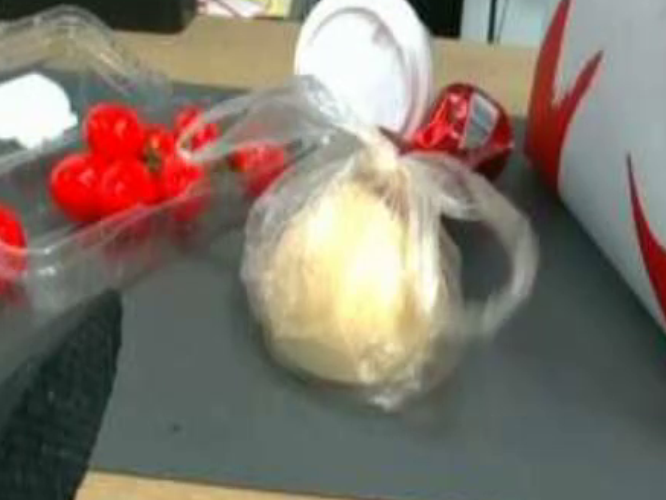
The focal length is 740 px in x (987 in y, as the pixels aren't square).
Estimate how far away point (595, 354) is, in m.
0.34
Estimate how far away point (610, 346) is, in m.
0.35
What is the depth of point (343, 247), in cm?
29.3
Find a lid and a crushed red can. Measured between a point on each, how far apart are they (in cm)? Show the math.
Lid: pixel (365, 43), depth ≈ 46.6 cm
Crushed red can: pixel (465, 127), depth ≈ 44.5 cm
Difference in the image plane ≈ 7.4 cm
Depth difference = 46.6 − 44.5 = 2.1 cm
Total distance = √(difference in the image plane² + depth difference²) = √(7.4² + 2.1²) = 7.7 cm
